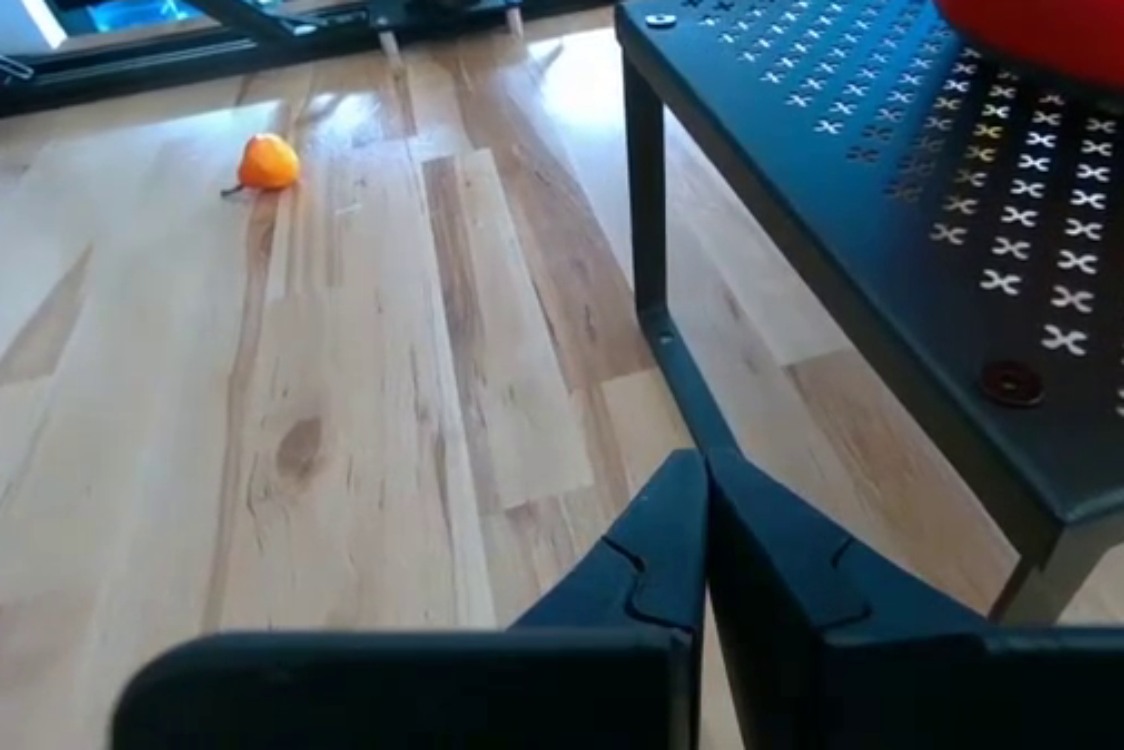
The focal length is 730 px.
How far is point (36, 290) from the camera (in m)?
0.381
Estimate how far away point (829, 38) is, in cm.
20.9
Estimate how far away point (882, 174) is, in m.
0.154
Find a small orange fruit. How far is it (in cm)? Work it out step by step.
Location: (270, 159)
Edge pixels: (256, 134), (262, 187)
Span in the image = sqrt((262 - 256)^2 + (187 - 134)^2) = 53 px
Real span: about 3.1 cm
Distance = focal length * real span / span in the image = 730 * 3.1 / 53 = 42.7 cm
